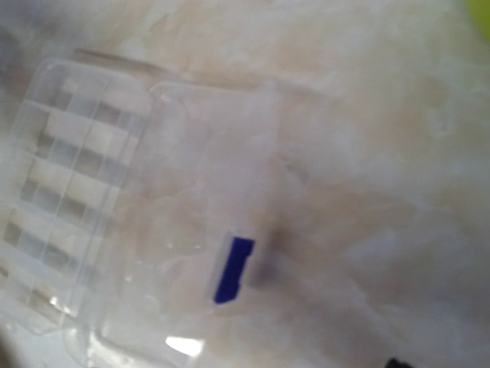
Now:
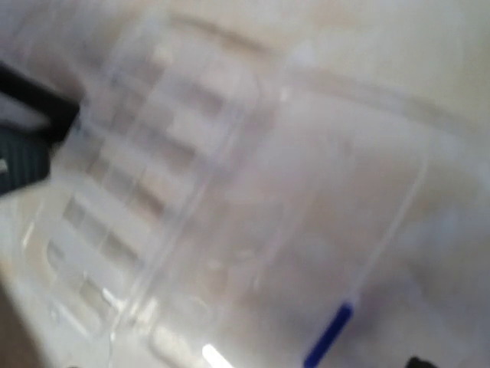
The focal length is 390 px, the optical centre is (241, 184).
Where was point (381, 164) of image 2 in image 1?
[331, 193]
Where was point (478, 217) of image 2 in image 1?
[410, 238]
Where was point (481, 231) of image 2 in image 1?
[413, 249]
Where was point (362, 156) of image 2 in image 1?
[315, 185]
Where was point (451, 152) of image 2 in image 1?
[389, 184]
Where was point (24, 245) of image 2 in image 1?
out of view
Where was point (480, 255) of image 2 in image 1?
[412, 269]
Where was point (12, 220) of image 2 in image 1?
out of view
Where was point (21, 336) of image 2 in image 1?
out of view
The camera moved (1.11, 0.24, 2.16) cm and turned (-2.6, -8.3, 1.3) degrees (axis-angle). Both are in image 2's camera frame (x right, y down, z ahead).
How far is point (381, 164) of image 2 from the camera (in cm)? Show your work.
Match in image 1: (331, 193)
Lens distortion: too large to triangulate
Estimated depth ≈ 13.2 cm
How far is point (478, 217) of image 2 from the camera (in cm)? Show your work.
Match in image 1: (410, 238)
Lens distortion: too large to triangulate
Estimated depth ≈ 11.7 cm
